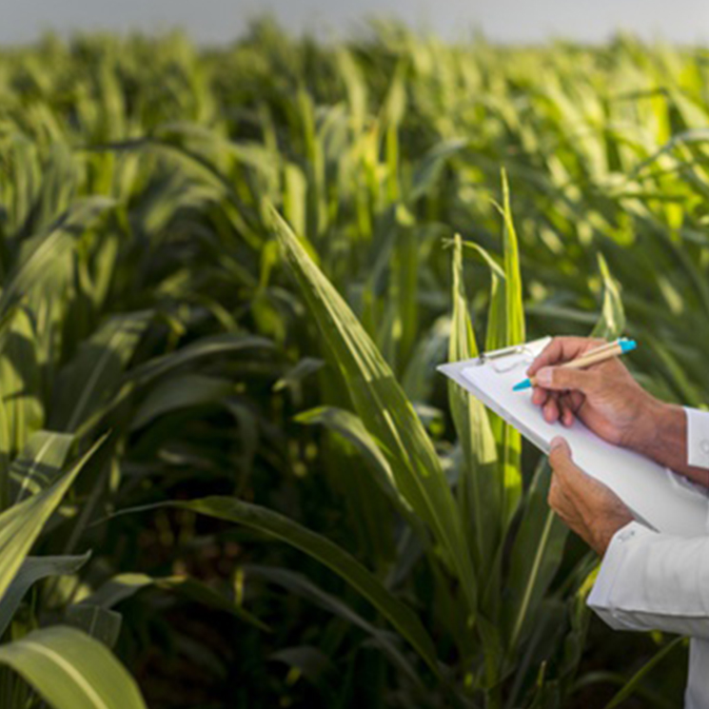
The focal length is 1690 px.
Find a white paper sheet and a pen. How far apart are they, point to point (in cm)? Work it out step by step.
White paper sheet: pixel (587, 447), depth ≈ 173.3 cm
Pen: pixel (589, 359), depth ≈ 176.0 cm
Difference across the image ≈ 9.1 cm
Depth difference = 176.0 - 173.3 = 2.7 cm
Total distance = √(difference across the image² + depth difference²) = √(9.1² + 2.7²) = 9.5 cm
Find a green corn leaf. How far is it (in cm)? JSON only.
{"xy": [384, 409], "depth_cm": 179.5}
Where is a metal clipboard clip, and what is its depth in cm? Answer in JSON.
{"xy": [510, 351], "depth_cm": 180.2}
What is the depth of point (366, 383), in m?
1.80
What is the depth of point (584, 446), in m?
1.73
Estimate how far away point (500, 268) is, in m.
1.89
